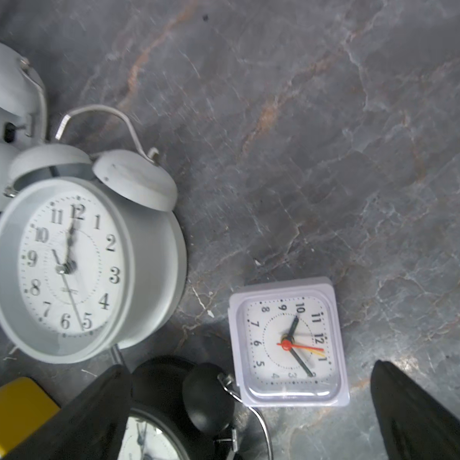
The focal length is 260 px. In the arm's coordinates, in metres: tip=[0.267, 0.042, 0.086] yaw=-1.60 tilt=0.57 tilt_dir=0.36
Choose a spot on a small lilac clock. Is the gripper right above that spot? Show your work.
Small lilac clock: at (286, 342)
Where the gripper would land: (275, 329)
Error right in the image ≈ 0.007 m
Error up in the image ≈ -0.005 m
Image right, in the arm's axes = (cos(yaw), sin(yaw)) = (cos(-1.60), sin(-1.60)) = (-0.029, -1.000)
Image up, in the arm's axes = (-sin(yaw), cos(yaw)) = (1.000, -0.029)
Move = error right × image right + error up × image up = 0.007 × (-0.029, -1.000) + (-0.005) × (1.000, -0.029) = (-0.005, -0.007) m
Goal = tip + move = (0.267, 0.042) + (-0.005, -0.007) = (0.262, 0.035) m
Length of the move = √((-0.005)² + (-0.007)²) = 0.009 m
Lined up (within 0.02 m)? 0.009 < 0.02, so yes
